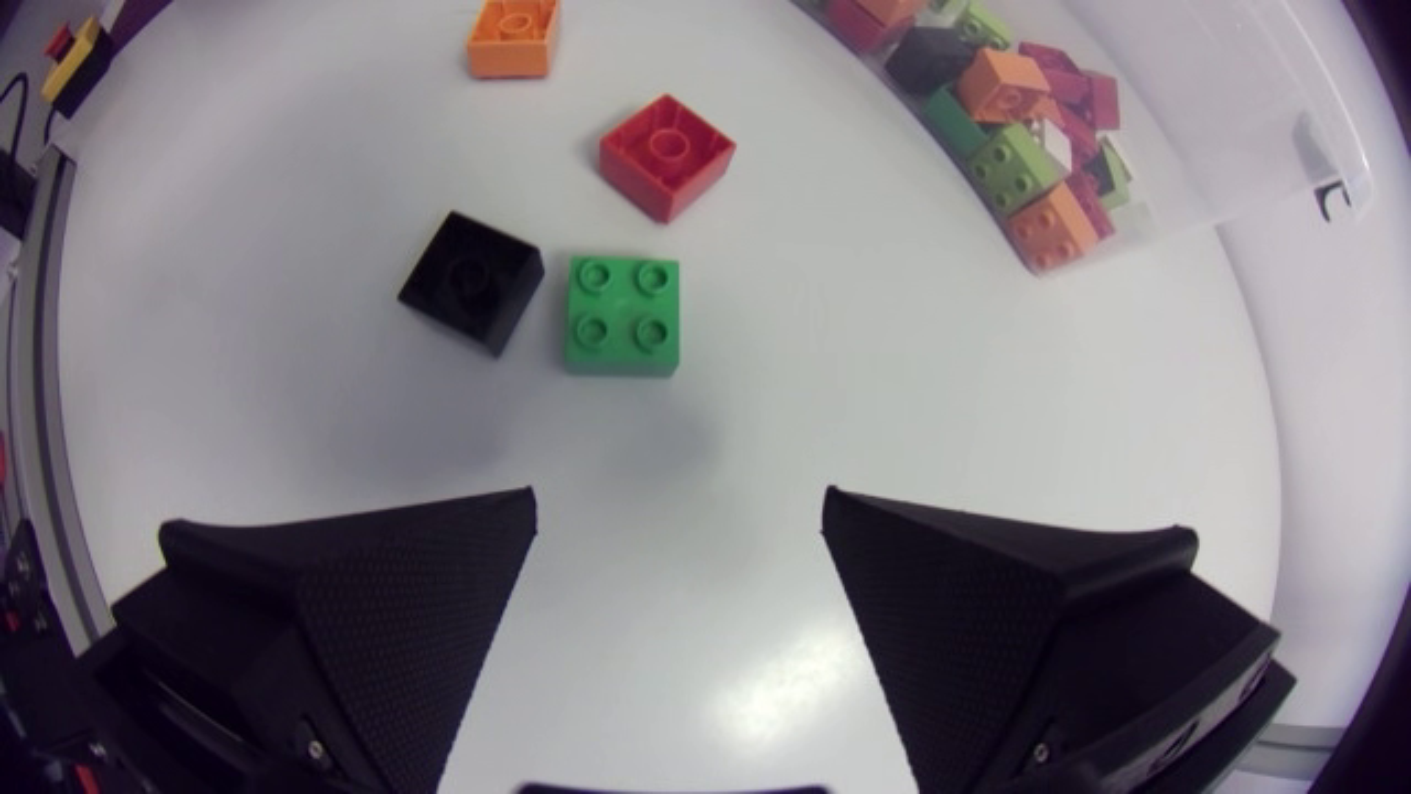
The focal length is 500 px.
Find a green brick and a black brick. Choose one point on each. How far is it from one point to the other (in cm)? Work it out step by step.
Green brick: at (622, 312), depth ≈ 13.7 cm
Black brick: at (468, 281), depth ≈ 13.1 cm
Offset in the image plane ≈ 4.5 cm
Depth offset = 13.7 − 13.1 = 0.6 cm
Distance = √(offset in the image plane² + depth offset²) = √(4.5² + 0.6²) = 4.5 cm
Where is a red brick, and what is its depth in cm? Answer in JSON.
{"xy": [666, 155], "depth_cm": 15.8}
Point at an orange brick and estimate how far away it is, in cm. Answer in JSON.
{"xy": [510, 34], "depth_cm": 15.2}
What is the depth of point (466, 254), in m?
0.131
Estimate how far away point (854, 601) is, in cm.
10.0
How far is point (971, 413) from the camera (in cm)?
17.1
